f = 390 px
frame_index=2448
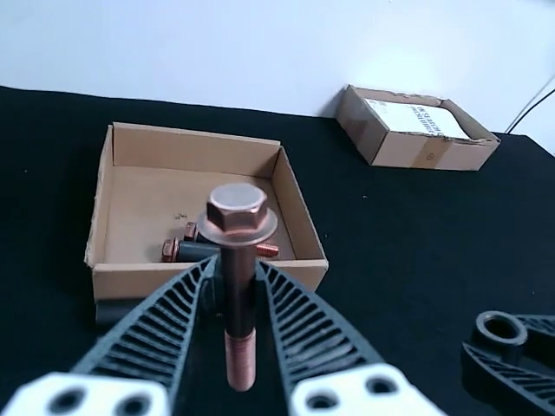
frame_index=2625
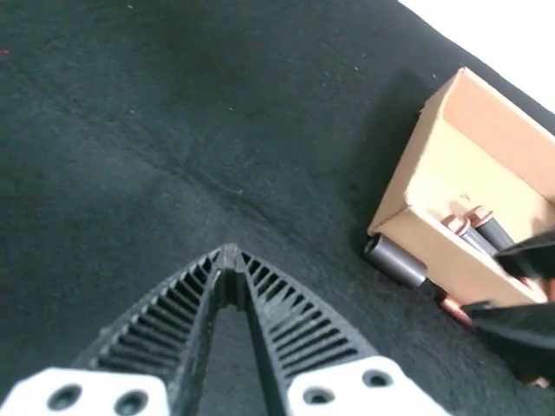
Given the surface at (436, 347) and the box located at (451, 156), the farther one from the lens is the box located at (451, 156).
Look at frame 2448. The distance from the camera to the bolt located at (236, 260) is 11.1 cm.
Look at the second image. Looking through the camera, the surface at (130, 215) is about 20.3 cm away.
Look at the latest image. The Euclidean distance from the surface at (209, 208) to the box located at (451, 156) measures 19.0 cm.
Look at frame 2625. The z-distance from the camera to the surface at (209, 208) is 21.6 cm.
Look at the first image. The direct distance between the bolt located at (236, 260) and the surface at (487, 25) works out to 73.2 cm.
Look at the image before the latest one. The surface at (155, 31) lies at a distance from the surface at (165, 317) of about 52.0 cm.
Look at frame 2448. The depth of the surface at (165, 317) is 10.1 cm.
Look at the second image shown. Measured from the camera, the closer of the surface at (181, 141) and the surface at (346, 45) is the surface at (181, 141).
